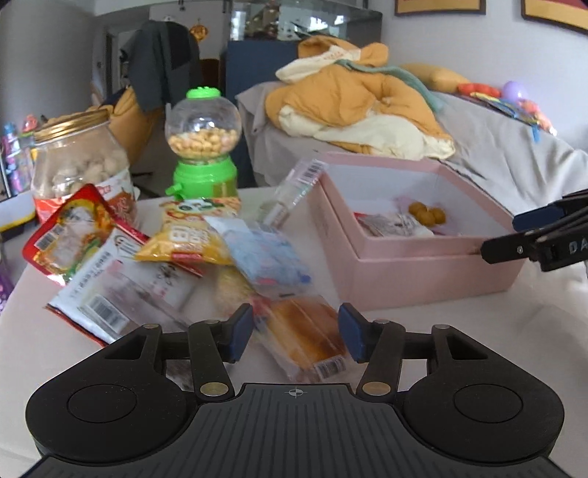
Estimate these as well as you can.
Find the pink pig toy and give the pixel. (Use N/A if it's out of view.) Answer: N/A
is the gold-lidded jar further away than 10 cm from cam
(Y/N)
(Use N/A if it's out of view.) Answer: Y.
I need the actual distance from pixel (335, 67) to pixel (423, 364), not the on-screen one. Report lengths in cm. Round it. Answer: Around 109 cm.
Give a pixel on a pink box, and its distance along the optical axis in cm. (Use N/A if it's out of view.) Answer: (434, 272), 19 cm
For the green candy dispenser and pixel (350, 185), which is farther from the camera? (Use N/A if it's out of view.) Answer: Pixel (350, 185).
Is there an orange quilt in view? (Y/N) Answer: Y.
